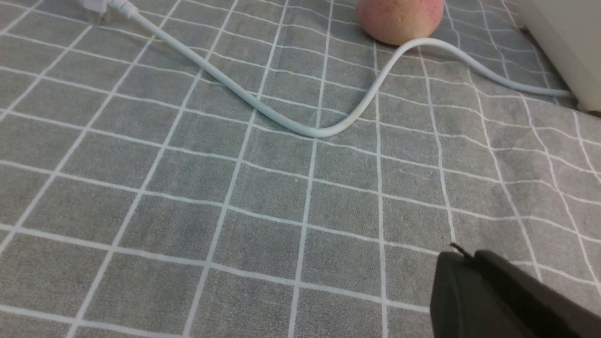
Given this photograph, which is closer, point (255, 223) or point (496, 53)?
point (255, 223)

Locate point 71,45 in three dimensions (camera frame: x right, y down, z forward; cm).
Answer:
(-15.6, -8.7, 28.6)

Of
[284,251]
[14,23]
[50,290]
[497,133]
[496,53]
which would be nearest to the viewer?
[50,290]

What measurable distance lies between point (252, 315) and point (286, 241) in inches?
1.81

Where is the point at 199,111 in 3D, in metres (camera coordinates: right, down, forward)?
(-0.068, -0.041, 0.279)

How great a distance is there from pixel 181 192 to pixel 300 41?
20.9cm

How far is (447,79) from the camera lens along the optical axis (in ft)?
1.36

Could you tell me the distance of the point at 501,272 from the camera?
0.327 feet

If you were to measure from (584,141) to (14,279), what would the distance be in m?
0.43

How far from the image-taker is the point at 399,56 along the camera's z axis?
0.39m

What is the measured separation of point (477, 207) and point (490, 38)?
0.29m

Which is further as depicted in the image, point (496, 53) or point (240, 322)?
point (496, 53)

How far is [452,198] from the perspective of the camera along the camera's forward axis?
11.60 inches

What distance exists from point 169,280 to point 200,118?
11.7cm

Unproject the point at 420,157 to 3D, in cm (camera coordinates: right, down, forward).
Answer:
(8.7, -1.3, 31.7)

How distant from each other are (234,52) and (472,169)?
8.15 inches

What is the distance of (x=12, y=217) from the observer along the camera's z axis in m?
0.20

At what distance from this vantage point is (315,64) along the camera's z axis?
0.36 meters

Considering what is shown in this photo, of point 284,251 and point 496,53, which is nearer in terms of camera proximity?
point 284,251

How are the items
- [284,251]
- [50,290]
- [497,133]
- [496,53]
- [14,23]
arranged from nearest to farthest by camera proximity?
1. [50,290]
2. [284,251]
3. [14,23]
4. [497,133]
5. [496,53]

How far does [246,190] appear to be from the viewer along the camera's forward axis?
0.24 metres

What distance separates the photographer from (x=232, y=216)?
230mm

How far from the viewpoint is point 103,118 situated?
251 mm
